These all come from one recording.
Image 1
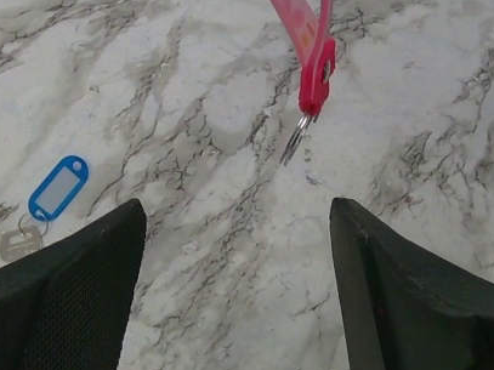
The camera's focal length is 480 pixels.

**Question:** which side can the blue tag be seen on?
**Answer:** left

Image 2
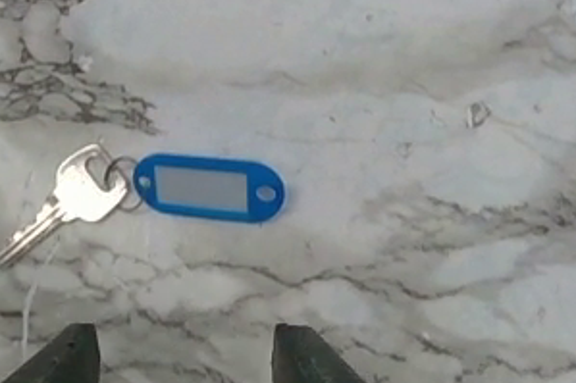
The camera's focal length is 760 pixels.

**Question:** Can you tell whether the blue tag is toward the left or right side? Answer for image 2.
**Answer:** left

